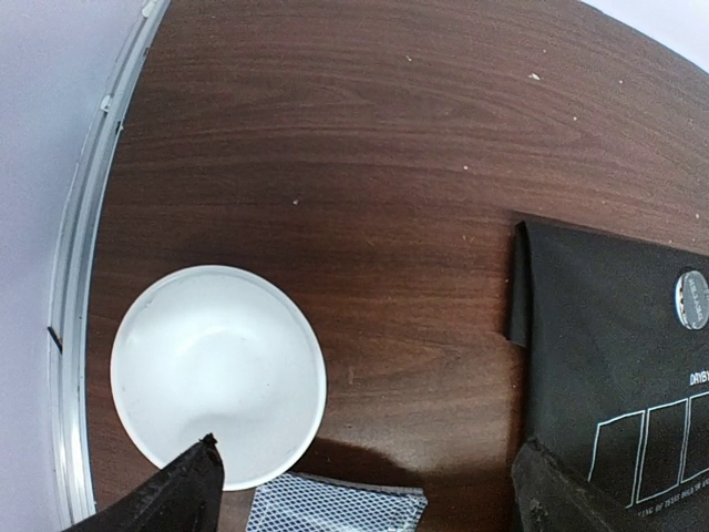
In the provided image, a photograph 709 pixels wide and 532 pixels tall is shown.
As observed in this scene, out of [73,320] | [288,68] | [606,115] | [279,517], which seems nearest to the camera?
[279,517]

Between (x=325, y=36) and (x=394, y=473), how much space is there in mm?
346

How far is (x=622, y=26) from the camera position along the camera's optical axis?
34.6cm

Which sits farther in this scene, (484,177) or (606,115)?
(606,115)

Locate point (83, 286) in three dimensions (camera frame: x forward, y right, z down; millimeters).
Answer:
(219, -205, 7)

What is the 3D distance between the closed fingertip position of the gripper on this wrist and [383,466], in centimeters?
15.4

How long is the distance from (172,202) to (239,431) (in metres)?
0.161

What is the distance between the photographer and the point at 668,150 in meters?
0.315

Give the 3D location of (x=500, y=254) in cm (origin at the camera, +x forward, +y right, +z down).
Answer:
(26.1, 9.9, -1.7)

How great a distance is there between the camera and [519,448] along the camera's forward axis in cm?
24.1

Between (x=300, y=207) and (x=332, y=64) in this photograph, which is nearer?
(x=300, y=207)

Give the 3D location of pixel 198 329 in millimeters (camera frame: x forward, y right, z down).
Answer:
(209, -101, 32)

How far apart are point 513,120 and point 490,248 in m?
0.121

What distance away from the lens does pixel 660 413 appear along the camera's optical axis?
259 millimetres

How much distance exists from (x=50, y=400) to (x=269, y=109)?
1.008ft

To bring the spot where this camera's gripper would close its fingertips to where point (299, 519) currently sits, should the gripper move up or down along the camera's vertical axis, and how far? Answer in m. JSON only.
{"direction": "down", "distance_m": 0.093}

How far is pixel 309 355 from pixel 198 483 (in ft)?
0.341

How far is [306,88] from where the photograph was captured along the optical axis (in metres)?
0.262

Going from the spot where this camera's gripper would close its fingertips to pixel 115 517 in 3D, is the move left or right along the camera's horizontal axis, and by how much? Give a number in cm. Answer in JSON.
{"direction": "left", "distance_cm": 5.0}

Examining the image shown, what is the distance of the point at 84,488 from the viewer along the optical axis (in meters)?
0.196

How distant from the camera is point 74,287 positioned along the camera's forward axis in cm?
22.2

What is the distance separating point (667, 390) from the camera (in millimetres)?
263

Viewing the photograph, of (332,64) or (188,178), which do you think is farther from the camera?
(332,64)

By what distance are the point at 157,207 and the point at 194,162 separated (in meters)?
0.042

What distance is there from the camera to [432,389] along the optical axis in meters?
0.240

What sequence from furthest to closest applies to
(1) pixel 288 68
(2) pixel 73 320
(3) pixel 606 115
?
(3) pixel 606 115
(1) pixel 288 68
(2) pixel 73 320

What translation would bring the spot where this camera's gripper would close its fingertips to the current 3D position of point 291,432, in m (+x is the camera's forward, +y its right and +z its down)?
(0.086, -0.039, 0.029)
